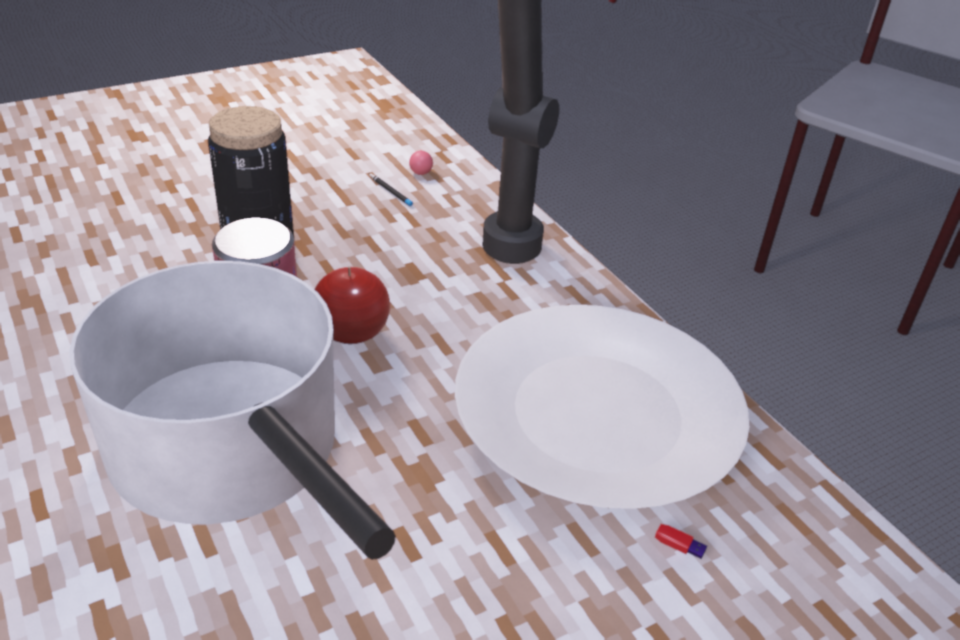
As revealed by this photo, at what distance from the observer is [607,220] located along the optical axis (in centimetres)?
255.9

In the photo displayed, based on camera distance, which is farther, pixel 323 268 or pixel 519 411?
pixel 323 268

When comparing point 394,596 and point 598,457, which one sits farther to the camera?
point 598,457

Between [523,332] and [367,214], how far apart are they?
0.955 ft

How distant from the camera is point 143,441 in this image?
26.07 inches

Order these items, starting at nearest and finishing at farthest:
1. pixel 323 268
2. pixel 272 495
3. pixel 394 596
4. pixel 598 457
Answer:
pixel 394 596 < pixel 272 495 < pixel 598 457 < pixel 323 268

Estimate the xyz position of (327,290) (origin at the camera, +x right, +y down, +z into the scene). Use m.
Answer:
(-0.143, -0.028, 0.860)

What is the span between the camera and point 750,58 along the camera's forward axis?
3.547 m

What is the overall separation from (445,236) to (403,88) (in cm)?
40.2

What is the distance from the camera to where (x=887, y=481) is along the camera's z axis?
1.840 m

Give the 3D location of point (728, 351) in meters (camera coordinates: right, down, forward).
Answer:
(0.580, 0.074, 2.136)

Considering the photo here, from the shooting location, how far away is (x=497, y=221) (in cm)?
101.8

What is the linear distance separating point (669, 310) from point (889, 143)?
0.615 metres

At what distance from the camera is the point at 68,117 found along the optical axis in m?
1.236

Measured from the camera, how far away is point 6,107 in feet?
4.098

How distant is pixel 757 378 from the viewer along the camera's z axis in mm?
2066

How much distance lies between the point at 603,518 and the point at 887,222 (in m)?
2.217
